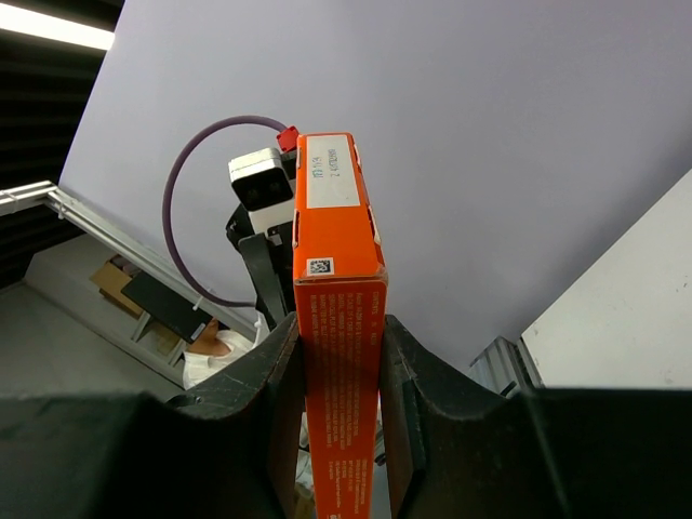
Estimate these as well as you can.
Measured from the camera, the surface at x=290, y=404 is 10 centimeters away.
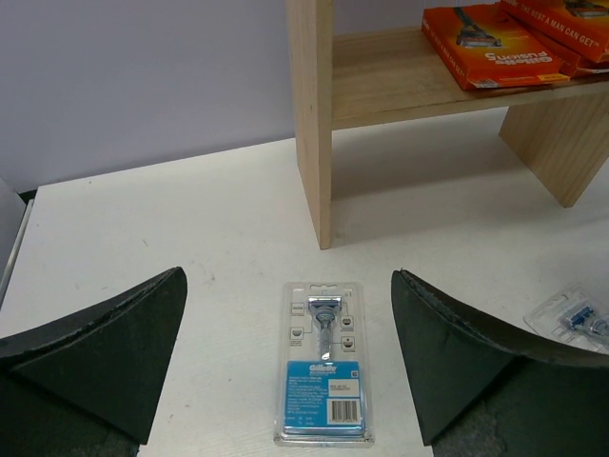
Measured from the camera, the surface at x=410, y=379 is 13 centimeters away.
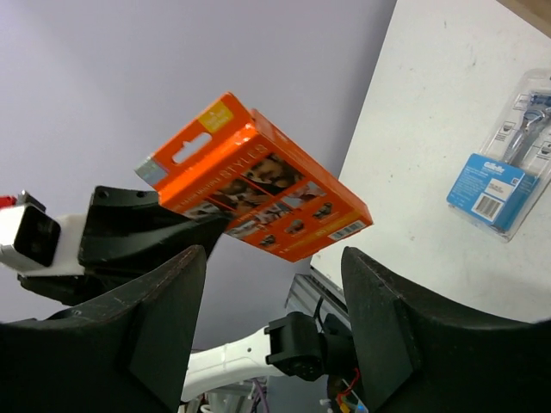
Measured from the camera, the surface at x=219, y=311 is 79 centimeters away.
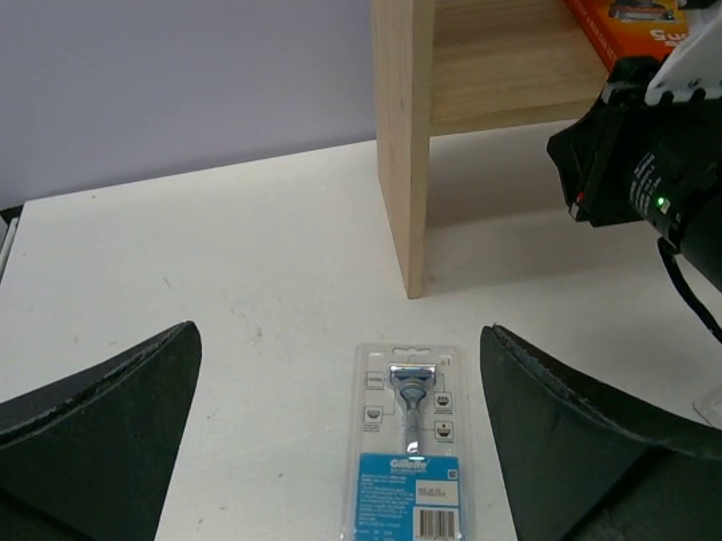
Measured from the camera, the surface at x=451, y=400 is 47 centimeters away.
